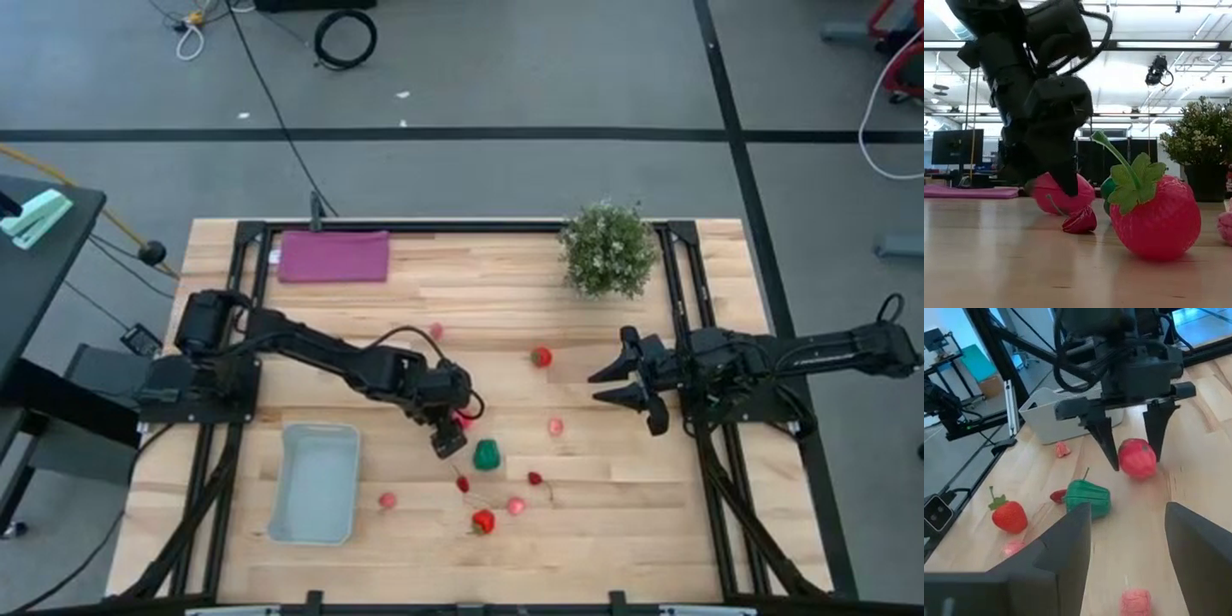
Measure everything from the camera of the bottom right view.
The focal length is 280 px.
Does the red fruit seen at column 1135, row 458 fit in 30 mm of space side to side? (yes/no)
No.
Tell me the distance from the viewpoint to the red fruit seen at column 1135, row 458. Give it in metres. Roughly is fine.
The red fruit seen at column 1135, row 458 sits about 0.34 m away.
